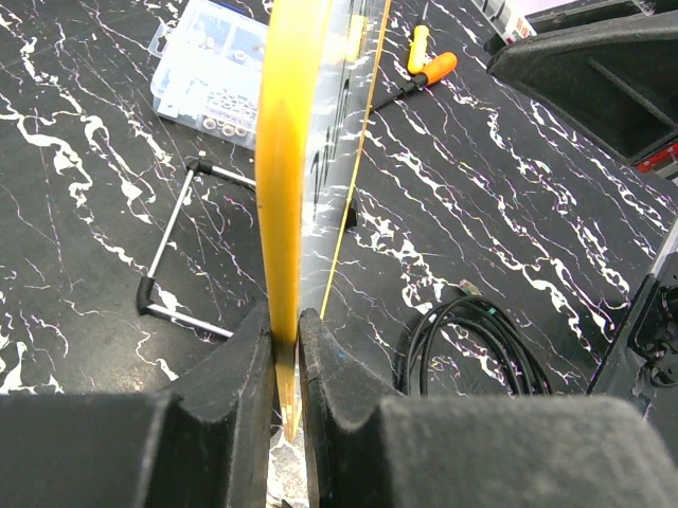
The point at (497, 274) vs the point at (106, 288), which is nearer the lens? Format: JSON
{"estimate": "point at (106, 288)"}

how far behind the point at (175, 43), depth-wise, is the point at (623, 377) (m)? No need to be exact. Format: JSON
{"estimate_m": 0.11}

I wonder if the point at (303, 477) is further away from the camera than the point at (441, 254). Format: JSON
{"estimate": false}

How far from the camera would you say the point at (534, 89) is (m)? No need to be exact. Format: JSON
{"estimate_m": 0.21}

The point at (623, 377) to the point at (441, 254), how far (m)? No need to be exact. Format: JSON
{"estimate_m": 0.25}

